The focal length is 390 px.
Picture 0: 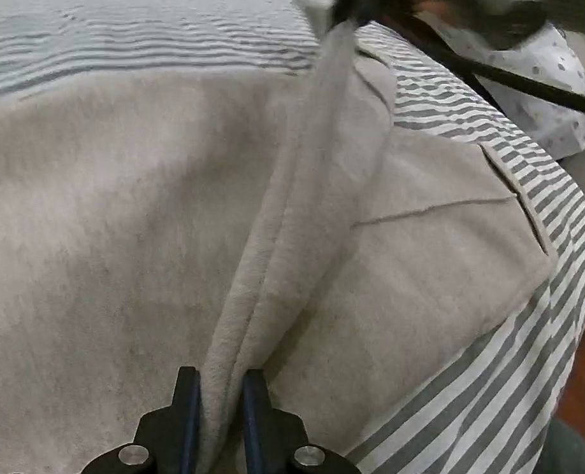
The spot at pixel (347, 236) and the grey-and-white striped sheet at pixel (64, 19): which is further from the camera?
The grey-and-white striped sheet at pixel (64, 19) is more distant.
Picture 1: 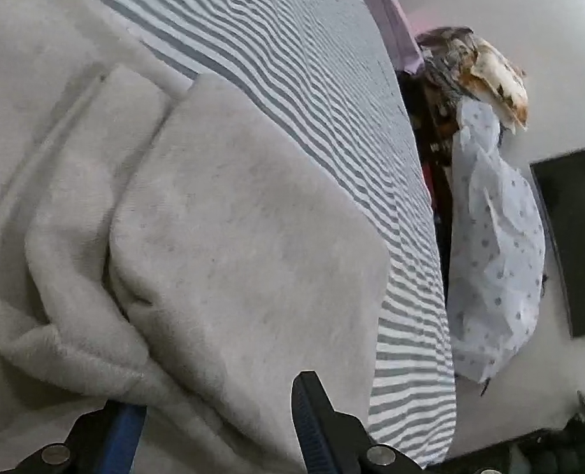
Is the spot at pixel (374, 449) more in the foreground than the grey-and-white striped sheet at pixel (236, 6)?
yep
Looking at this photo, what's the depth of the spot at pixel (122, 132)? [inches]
5.5 inches.
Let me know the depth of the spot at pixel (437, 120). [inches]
About 72.7 inches from the camera.
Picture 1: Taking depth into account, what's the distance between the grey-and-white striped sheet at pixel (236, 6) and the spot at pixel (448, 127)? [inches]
68.4 inches
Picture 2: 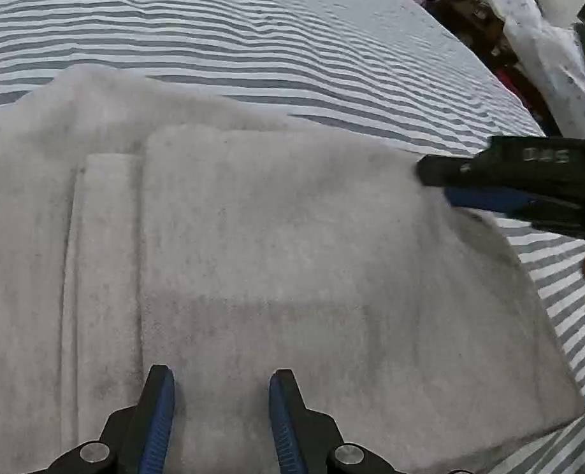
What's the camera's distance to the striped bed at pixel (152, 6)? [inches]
About 11.6 inches from the camera.
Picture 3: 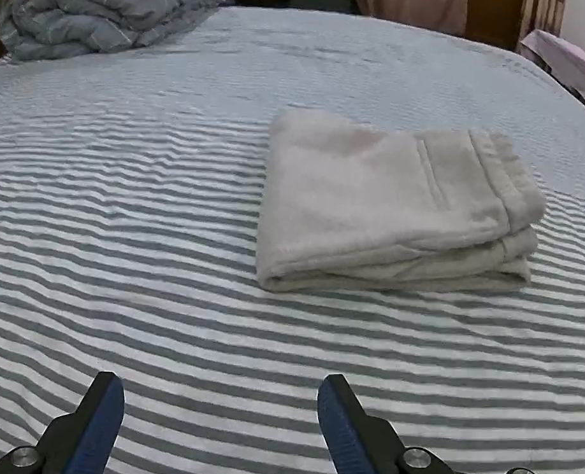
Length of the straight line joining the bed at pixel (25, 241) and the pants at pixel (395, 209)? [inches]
They're about 14.8 inches apart.
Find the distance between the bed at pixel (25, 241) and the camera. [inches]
It's 13.6 inches away.
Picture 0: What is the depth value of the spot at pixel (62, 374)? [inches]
I'd say 4.2 inches.
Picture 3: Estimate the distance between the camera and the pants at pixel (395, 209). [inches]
About 13.7 inches.
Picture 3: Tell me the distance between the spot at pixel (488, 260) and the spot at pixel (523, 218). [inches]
Approximately 2.1 inches.
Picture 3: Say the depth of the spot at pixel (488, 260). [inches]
Somewhere near 13.0 inches.
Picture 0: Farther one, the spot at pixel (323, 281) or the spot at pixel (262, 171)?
The spot at pixel (262, 171), by depth.
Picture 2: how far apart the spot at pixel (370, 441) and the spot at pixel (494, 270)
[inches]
approx 5.7 inches
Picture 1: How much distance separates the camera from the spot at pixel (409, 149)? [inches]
30.5 inches from the camera.
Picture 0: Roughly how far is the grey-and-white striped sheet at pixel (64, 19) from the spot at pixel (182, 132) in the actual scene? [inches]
The distance is about 10.0 inches.
